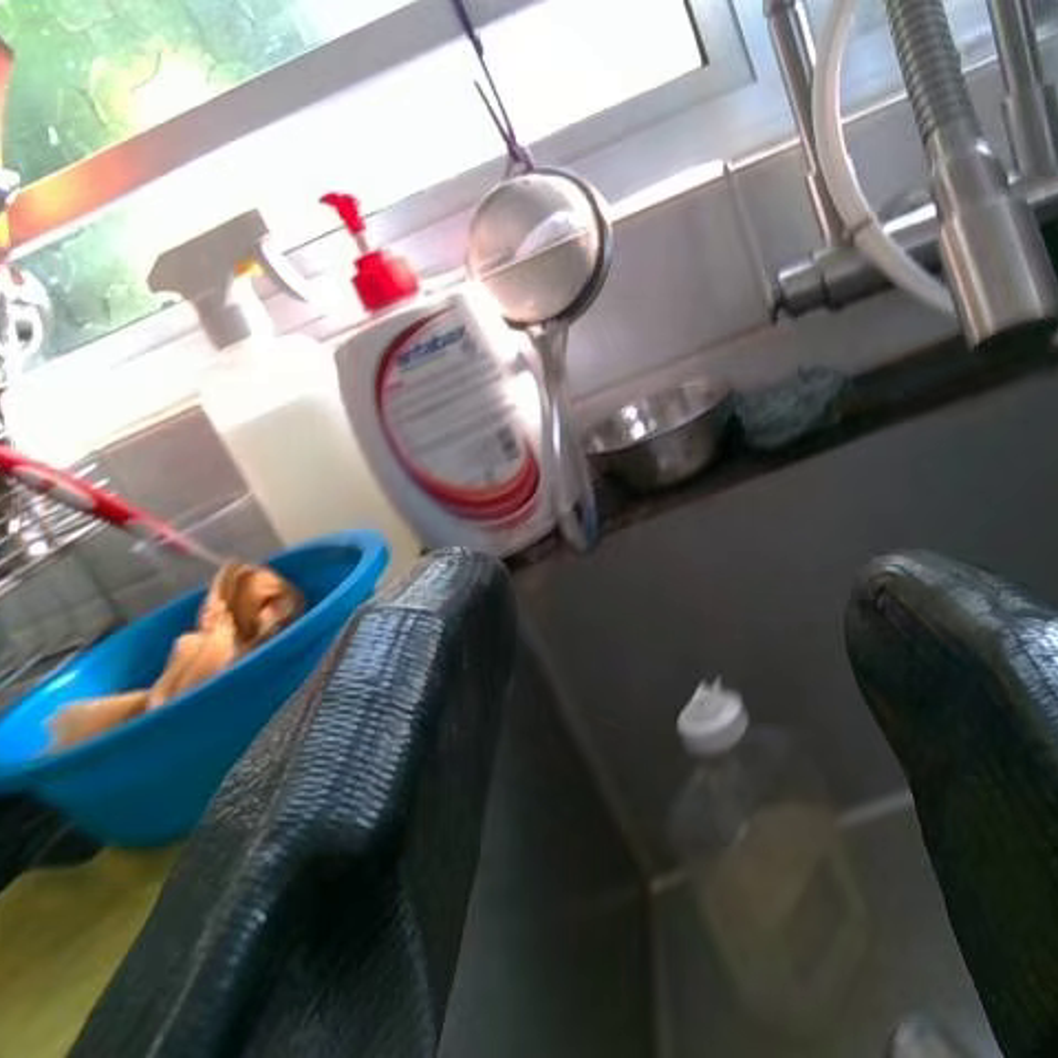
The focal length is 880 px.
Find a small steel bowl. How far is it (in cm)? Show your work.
Location: (657, 439)
Edge pixels: (593, 462), (731, 416)
Apparent size = sqrt((731 - 593)**2 + (462 - 416)**2) = 145 px
Real size ~ 7.4 cm
Distance from the camera = focal length * real size / apparent size = 880 * 7.4 / 145 = 44.9 cm
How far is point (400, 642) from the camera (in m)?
0.070
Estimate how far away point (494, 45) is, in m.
0.458
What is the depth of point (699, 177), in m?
0.463
